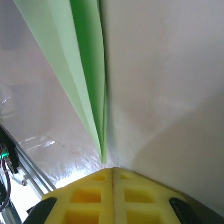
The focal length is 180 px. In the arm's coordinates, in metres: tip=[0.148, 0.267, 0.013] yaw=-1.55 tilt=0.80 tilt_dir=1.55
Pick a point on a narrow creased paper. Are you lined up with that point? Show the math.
Narrow creased paper: at (85, 56)
Going straight down, the gripper lands at: (118, 173)
Offset right in the picture ≈ -0.017 m
Offset up in the picture ≈ 0.058 m
Picture right, in the arm's axes = (cos(yaw), sin(yaw)) = (cos(-1.55), sin(-1.55)) = (0.021, -1.000)
Picture up, in the arm's axes = (-sin(yaw), cos(yaw)) = (1.000, 0.021)
Move = offset right * picture right + offset up * picture up = -0.017 * (0.021, -1.000) + 0.058 * (1.000, 0.021) = (0.058, 0.018) m
New position = tip + move = (0.148, 0.267) + (0.058, 0.018) = (0.206, 0.285) m
Distance to move = sqrt(0.058^2 + 0.018^2) = 0.061 m
Lined up (within 0.02 m)? 0.061 >= 0.02, so no
